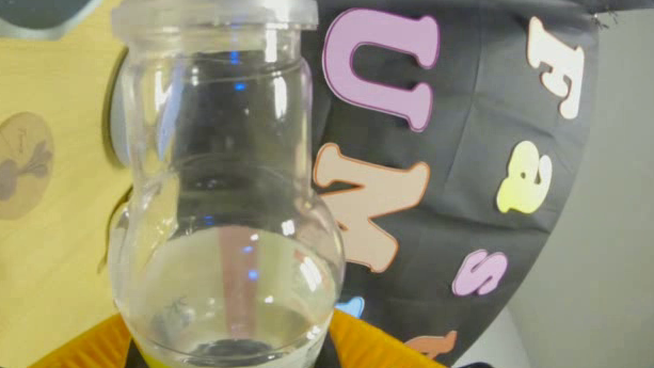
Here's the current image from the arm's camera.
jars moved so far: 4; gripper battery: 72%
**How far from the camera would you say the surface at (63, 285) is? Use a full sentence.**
The estimated depth of the surface at (63, 285) from the camera is 32 cm.

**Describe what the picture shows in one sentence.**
A clear, empty-looking jar is held up close to the camera by an orange gripper, with colourful cut-out letters on a black backing behind it and a pale yellow surface to the left.

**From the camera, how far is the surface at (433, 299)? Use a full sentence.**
The camera is separated from the surface at (433, 299) by 106 cm.

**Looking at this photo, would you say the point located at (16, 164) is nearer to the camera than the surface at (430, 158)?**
yes

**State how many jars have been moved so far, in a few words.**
4 jars

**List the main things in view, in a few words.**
clear jar, cut-out letters, black backing, orange gripper fingers

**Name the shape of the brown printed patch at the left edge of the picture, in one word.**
round

